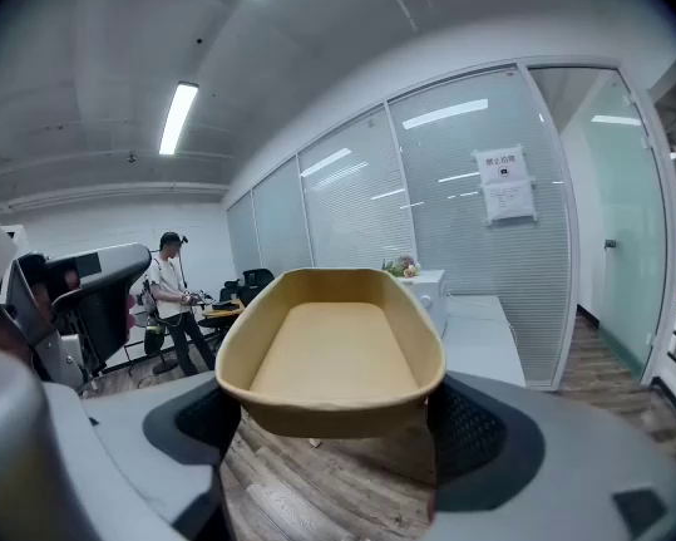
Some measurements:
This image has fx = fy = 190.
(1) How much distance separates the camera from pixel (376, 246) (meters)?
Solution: Roughly 1.83 metres
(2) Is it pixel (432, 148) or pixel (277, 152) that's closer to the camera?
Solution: Pixel (432, 148)
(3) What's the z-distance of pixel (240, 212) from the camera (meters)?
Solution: Roughly 3.47 metres
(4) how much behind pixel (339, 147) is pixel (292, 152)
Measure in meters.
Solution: Roughly 0.43 metres
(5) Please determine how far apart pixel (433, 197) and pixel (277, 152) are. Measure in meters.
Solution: Roughly 2.27 metres
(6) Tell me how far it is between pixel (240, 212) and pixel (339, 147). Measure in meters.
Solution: Roughly 2.53 metres
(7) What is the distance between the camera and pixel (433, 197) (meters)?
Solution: Roughly 1.42 metres
